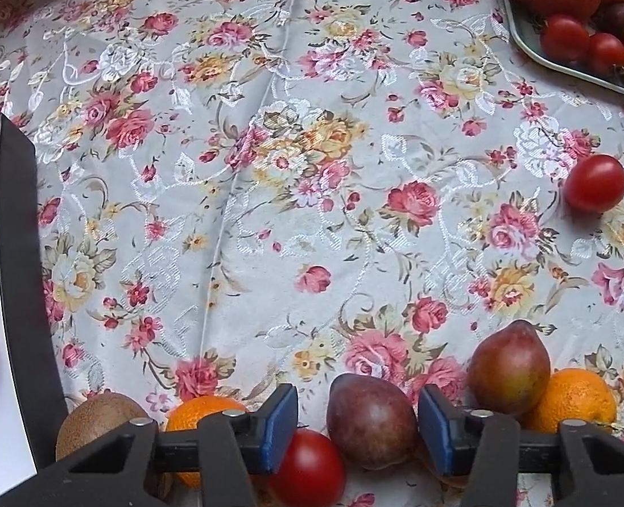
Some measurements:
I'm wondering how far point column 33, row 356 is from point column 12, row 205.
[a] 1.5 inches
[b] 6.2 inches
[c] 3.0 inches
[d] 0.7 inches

c

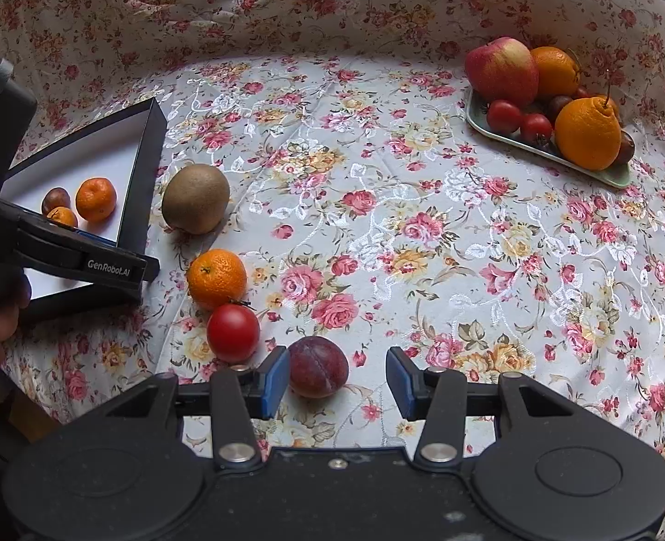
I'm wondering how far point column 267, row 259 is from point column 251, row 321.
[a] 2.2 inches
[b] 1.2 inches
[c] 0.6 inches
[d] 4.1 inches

a

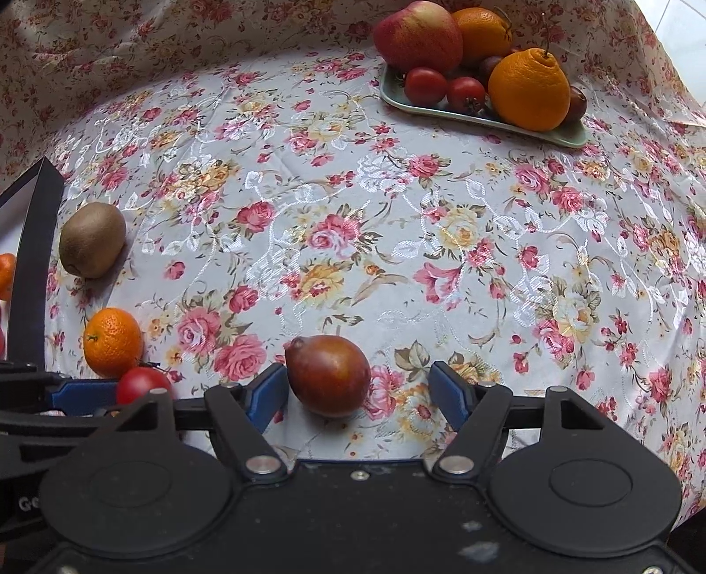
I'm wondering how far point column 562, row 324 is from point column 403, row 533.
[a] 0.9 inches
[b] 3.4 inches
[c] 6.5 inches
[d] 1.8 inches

c

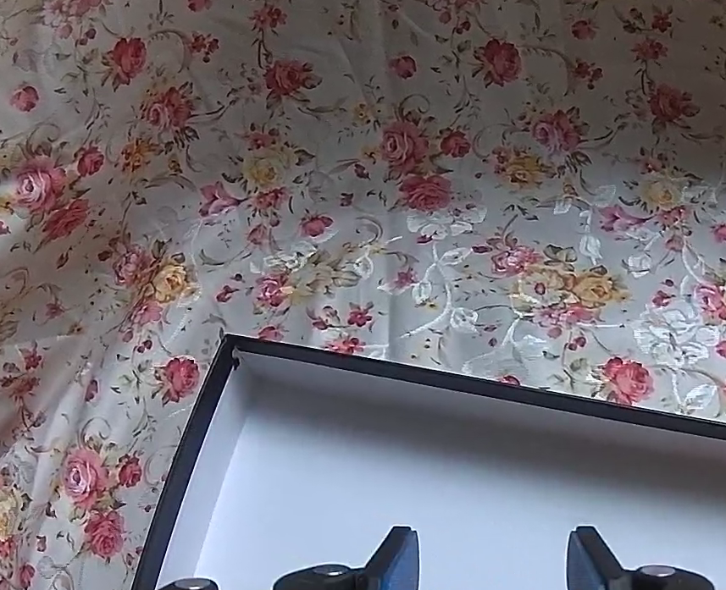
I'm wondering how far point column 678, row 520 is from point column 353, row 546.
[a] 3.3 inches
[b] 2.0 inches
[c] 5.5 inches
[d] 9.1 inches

c

